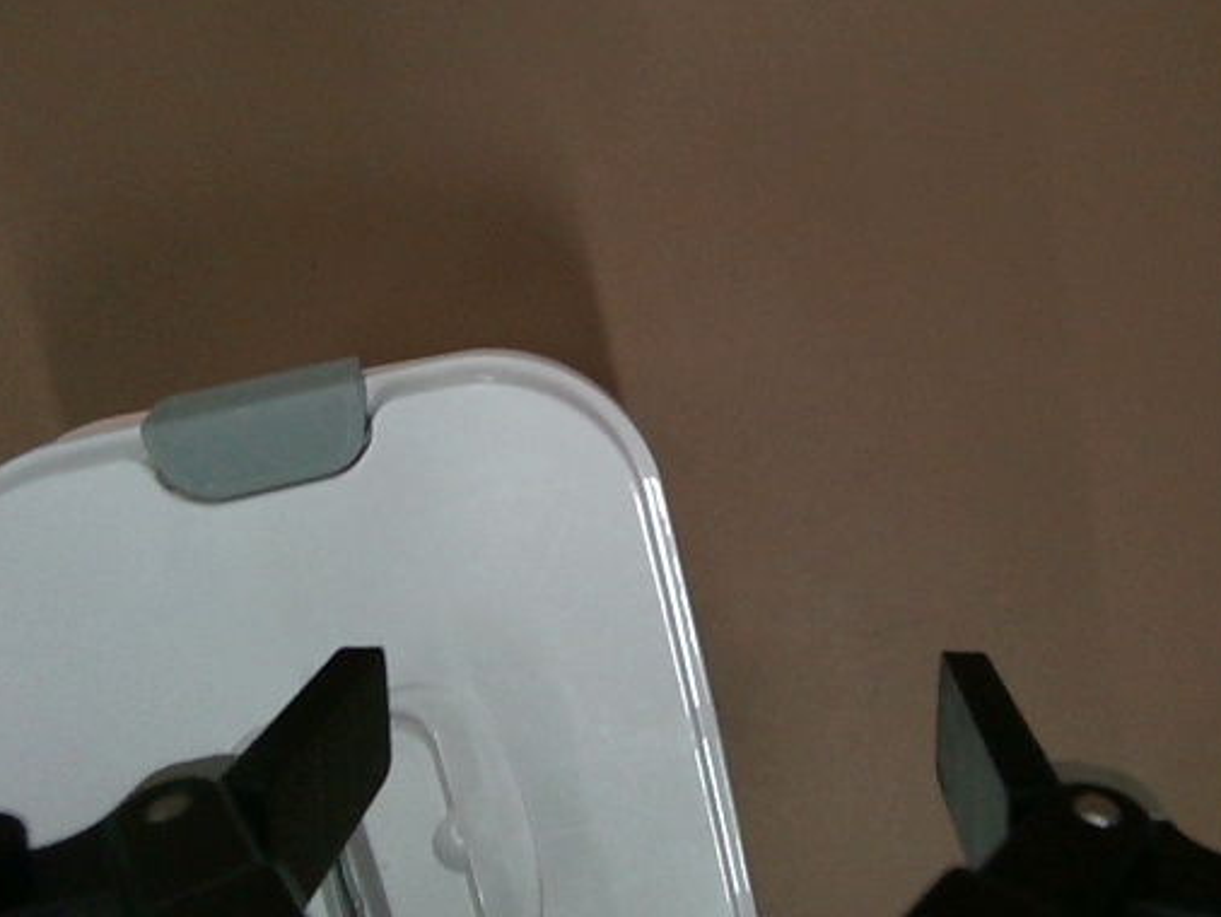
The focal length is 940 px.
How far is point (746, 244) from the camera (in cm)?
45.8
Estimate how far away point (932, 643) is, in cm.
49.7
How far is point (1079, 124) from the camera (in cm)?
46.4
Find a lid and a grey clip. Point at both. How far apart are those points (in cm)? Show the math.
Lid: pixel (131, 626), depth ≈ 30.0 cm
Grey clip: pixel (256, 435), depth ≈ 28.9 cm
Offset in the image plane ≈ 7.8 cm
Depth offset = 30.0 - 28.9 = 1.1 cm
Total distance = √(offset in the image plane² + depth offset²) = √(7.8² + 1.1²) = 7.9 cm
